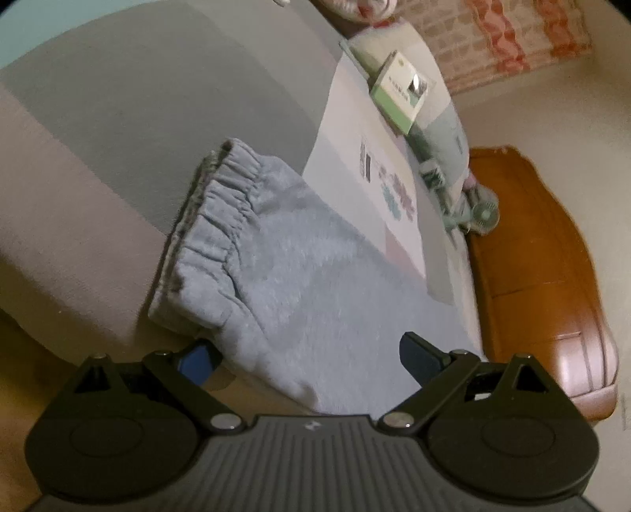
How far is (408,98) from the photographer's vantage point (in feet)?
2.42

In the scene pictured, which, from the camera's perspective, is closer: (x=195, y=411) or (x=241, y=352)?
(x=195, y=411)

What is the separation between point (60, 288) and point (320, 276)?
0.18 metres

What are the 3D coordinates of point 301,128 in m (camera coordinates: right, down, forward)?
(-0.014, -0.148, 0.294)

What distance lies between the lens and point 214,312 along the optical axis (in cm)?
11.5

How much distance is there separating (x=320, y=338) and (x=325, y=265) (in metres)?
0.06

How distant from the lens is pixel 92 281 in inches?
4.00

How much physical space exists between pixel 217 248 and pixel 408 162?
742 mm

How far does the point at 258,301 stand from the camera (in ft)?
0.55

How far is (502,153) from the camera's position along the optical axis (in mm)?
1595

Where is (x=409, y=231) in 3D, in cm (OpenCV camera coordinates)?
(17.5, -6.3, 52.2)

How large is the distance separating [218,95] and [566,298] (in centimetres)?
140.7

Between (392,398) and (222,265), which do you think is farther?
(392,398)

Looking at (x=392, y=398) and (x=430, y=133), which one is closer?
(x=392, y=398)

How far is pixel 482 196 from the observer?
1231mm

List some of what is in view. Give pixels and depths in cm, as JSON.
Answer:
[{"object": "wooden headboard", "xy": [540, 275], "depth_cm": 103.9}, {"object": "pants", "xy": [335, 307], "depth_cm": 24.1}, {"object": "elastic waistband", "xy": [213, 220], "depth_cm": 13.6}]

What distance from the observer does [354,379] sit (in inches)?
9.25

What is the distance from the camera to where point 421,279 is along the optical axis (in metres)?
0.50
